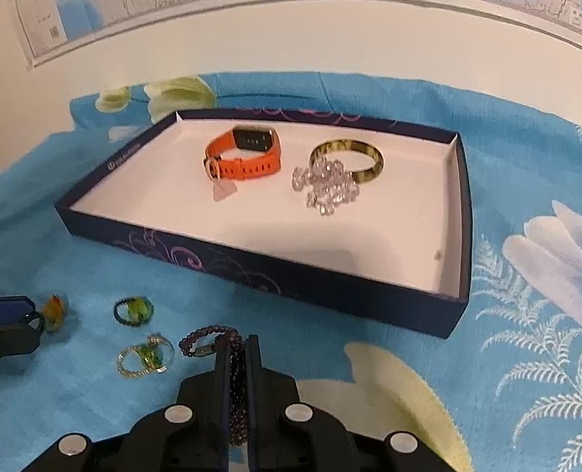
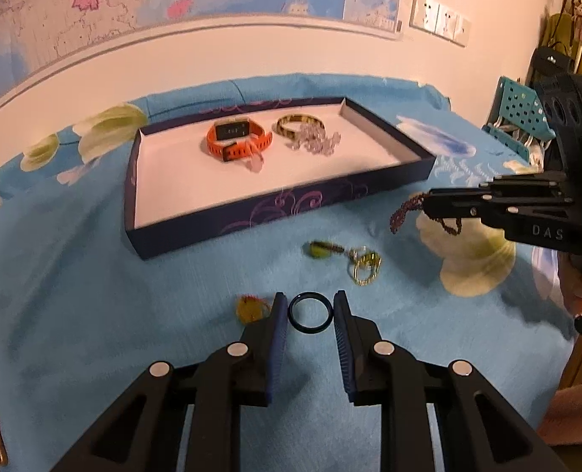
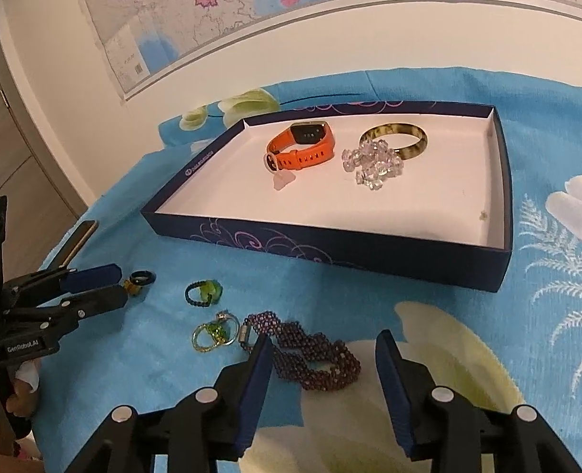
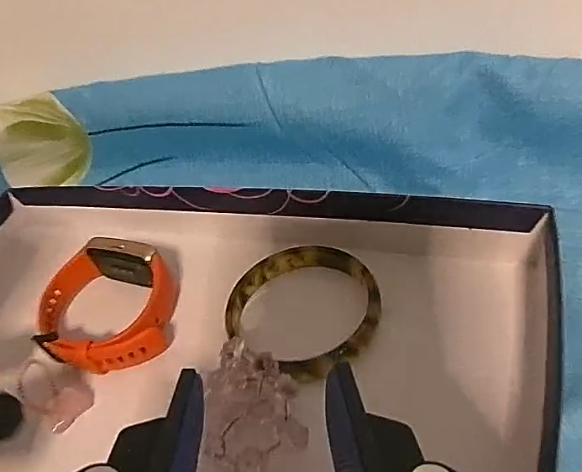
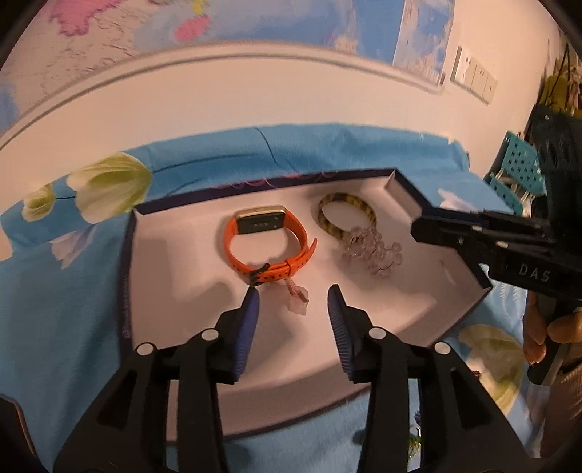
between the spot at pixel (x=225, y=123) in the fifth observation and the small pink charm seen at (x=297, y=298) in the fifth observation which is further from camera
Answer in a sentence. I'd go with the spot at pixel (x=225, y=123) in the fifth observation.
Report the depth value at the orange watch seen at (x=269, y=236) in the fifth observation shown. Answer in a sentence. I'd estimate 195 mm.
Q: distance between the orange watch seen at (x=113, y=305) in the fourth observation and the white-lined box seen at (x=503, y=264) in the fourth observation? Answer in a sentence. The distance is about 176 mm.
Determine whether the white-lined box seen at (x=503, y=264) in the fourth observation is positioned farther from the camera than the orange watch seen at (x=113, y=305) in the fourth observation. No
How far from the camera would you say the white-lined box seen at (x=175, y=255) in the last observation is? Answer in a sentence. It's 170 mm away.
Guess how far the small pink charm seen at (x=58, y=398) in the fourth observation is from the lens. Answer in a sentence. It's roughly 197 mm from the lens.
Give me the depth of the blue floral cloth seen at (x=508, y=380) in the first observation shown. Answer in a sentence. It's 134 mm away.
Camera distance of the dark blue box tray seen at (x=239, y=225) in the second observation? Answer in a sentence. It's roughly 193 mm from the lens.
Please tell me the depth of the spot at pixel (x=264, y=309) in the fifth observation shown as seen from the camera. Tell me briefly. 153 mm.
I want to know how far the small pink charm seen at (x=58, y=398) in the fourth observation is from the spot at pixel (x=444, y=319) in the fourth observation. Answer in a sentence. That's roughly 163 mm.
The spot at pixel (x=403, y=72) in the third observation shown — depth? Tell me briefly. Maybe 302 mm.
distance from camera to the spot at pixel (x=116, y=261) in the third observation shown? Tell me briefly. 281 mm or so.
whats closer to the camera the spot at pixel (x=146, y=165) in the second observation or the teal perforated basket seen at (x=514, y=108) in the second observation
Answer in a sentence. That's the spot at pixel (x=146, y=165) in the second observation.
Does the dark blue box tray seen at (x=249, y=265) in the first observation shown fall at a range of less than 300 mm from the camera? Yes
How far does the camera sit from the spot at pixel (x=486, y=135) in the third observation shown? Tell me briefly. Close to 217 mm.
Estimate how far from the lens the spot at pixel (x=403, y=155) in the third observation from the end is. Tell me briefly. Estimated at 223 mm.
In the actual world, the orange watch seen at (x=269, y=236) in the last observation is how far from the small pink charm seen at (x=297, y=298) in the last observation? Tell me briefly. About 62 mm, straight-line.
